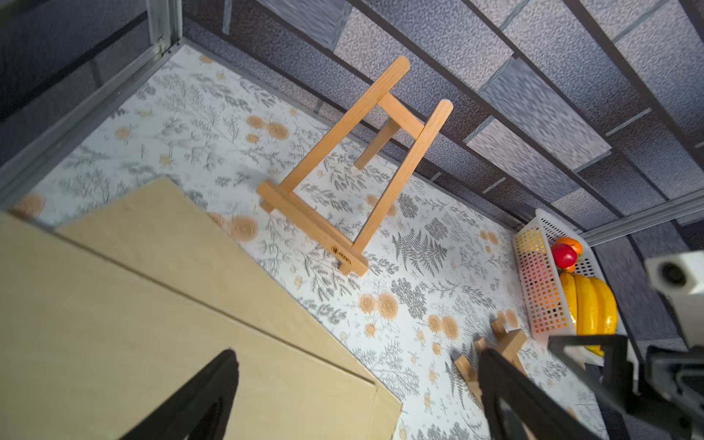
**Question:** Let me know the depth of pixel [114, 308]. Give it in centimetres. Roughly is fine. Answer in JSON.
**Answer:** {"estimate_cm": 25}

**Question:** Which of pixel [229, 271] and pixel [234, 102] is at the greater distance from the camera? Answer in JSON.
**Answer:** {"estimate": "pixel [234, 102]"}

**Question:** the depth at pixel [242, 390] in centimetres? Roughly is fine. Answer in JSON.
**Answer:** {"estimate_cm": 27}

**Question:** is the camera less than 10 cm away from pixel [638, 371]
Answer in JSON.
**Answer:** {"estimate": false}

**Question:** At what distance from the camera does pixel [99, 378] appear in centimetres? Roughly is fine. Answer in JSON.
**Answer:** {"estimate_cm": 22}

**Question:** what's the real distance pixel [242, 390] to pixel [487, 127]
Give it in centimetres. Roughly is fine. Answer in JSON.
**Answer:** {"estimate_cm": 63}

